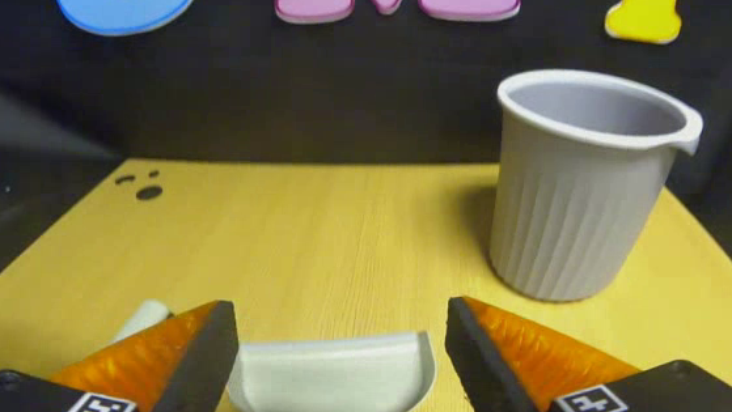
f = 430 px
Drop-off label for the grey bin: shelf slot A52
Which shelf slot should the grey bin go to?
Slot A52
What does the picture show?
A robot gripper with orange-lined fingers is over a light wooden table that holds a grey bin and a pale tray-like object, with a dark backdrop behind.
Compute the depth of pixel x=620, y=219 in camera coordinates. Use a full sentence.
The scene depth at pixel x=620, y=219 is 37.1 cm.
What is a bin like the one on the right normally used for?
Holding trash
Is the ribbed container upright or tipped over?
It is standing upright.
